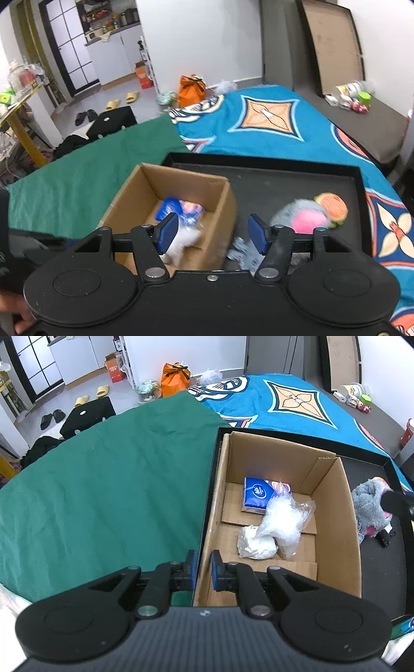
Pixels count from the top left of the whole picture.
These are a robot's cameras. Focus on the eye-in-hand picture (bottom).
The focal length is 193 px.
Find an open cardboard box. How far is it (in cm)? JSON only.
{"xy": [344, 501], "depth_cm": 18.4}
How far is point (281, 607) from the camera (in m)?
0.07
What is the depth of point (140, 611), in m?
0.06
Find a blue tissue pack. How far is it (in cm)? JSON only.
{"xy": [257, 494], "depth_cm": 25.6}
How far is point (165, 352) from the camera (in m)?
1.03
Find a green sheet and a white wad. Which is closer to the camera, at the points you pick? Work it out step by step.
Green sheet: at (109, 481), depth ≈ 32.8 cm
White wad: at (255, 545), depth ≈ 22.0 cm
Comparison: 22.0 < 32.8
Answer: white wad
